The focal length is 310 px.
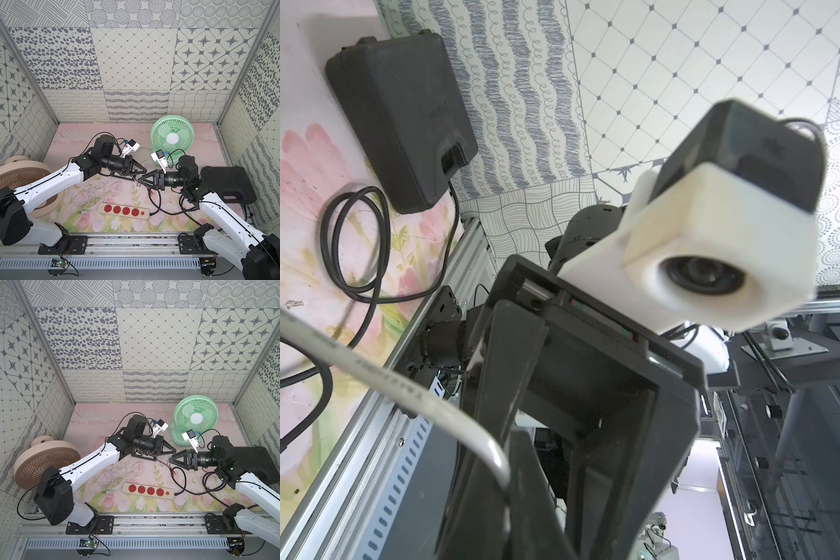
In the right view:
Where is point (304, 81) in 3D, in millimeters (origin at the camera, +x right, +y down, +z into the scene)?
(-274, -201, 291)

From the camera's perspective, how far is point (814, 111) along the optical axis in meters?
0.534

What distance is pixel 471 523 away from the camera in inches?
2.43

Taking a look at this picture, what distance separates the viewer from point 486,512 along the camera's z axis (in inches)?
2.54

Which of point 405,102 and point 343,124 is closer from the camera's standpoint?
point 343,124

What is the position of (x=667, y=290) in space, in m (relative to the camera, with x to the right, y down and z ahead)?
(0.033, 0.003, 0.107)

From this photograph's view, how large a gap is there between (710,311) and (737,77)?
0.539 meters

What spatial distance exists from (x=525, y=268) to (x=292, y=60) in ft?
1.190

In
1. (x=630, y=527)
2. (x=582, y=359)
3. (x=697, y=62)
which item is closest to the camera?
(x=630, y=527)

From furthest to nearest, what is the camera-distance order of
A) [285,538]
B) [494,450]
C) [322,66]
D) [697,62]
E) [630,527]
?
[697,62], [322,66], [285,538], [630,527], [494,450]

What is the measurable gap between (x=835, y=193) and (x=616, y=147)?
361 millimetres

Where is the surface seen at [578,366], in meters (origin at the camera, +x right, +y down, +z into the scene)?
(0.007, 0.035, 0.141)

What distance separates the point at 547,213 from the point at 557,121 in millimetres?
171

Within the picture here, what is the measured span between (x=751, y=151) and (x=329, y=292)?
0.372 metres

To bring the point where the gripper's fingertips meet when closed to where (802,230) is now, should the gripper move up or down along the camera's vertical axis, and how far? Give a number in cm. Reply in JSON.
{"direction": "up", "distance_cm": 5.9}

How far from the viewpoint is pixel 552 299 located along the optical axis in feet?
0.465

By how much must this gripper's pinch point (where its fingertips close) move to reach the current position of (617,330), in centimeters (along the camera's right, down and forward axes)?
(4.1, -2.8, 4.9)

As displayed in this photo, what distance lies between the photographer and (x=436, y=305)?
484mm

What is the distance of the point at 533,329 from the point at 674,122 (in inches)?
21.14

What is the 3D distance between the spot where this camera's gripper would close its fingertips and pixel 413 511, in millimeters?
429

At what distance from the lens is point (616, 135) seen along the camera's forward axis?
0.568m

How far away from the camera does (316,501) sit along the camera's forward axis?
27.3cm

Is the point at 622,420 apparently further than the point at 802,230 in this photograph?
Yes

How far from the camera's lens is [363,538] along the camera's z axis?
31.9 cm

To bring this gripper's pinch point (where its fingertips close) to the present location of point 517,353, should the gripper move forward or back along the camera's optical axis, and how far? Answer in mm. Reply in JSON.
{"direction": "forward", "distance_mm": 21}

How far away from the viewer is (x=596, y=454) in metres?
0.145

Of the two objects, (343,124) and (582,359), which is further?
(343,124)
